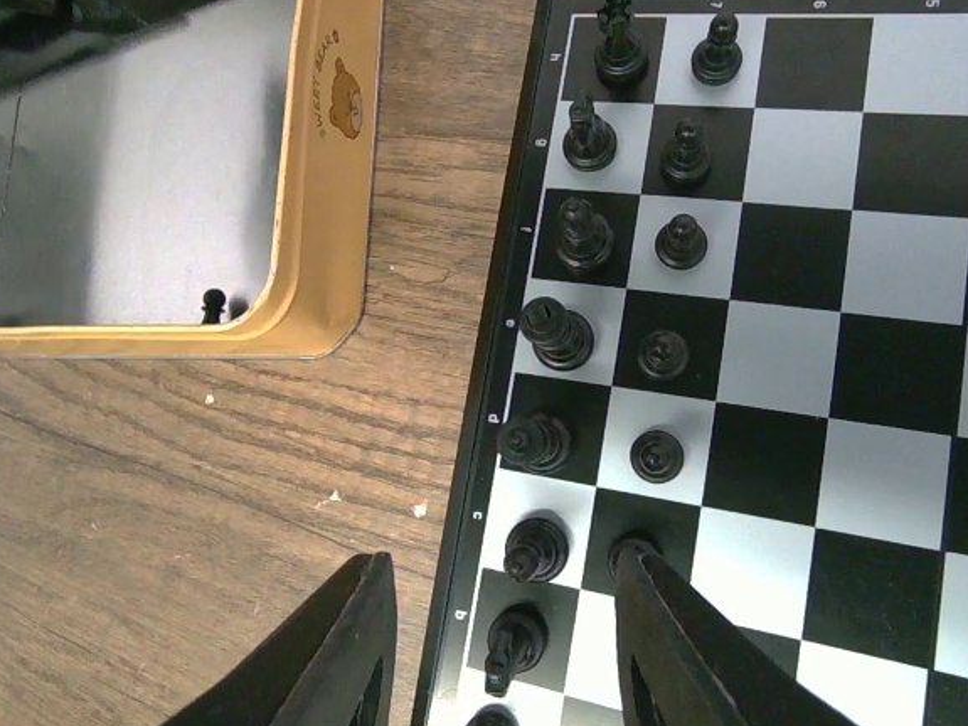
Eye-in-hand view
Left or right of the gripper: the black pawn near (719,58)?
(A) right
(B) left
A

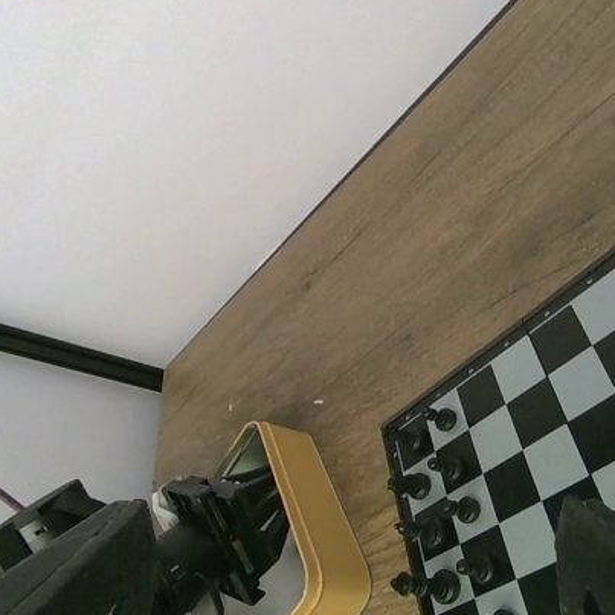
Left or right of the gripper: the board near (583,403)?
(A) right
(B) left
A

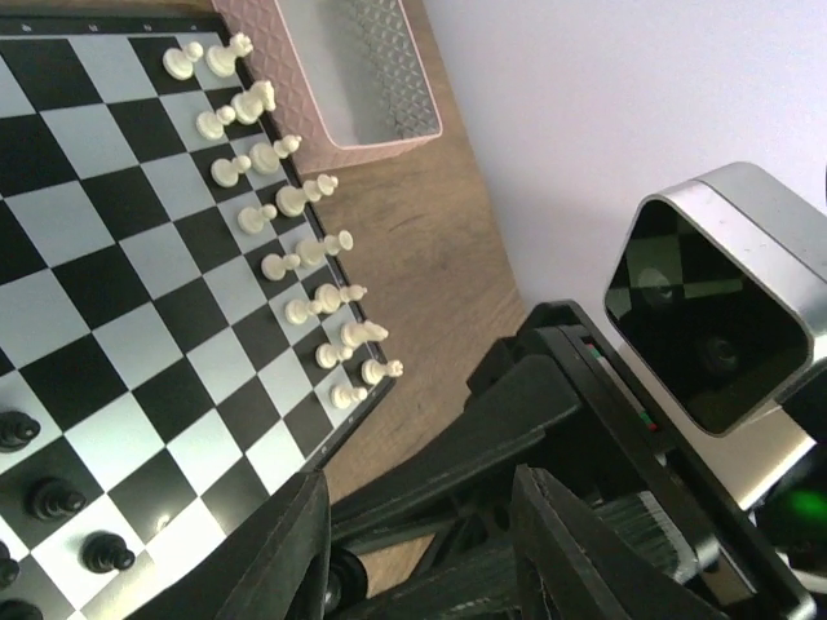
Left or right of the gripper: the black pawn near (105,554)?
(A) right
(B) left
B

